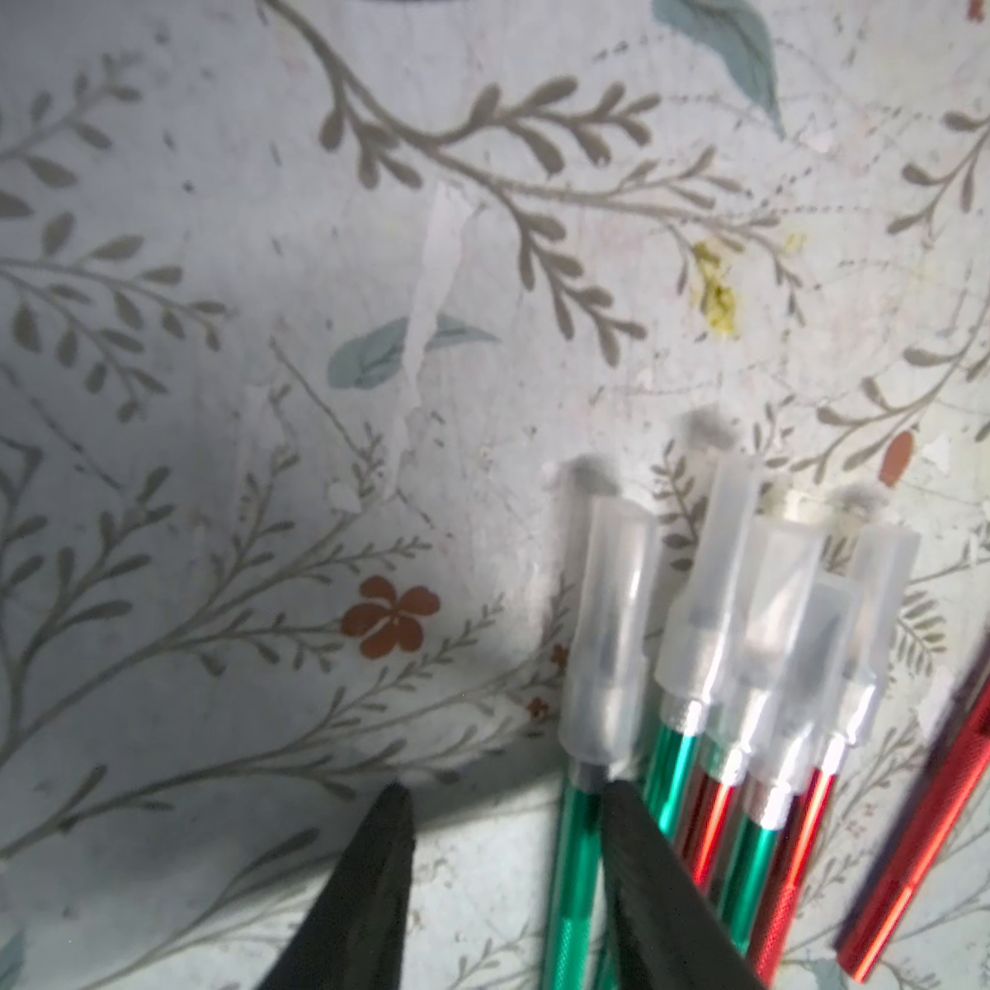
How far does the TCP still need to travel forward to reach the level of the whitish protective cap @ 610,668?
approx. 10 mm
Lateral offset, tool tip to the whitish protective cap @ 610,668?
right 19 mm
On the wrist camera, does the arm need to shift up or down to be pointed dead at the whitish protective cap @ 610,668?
up
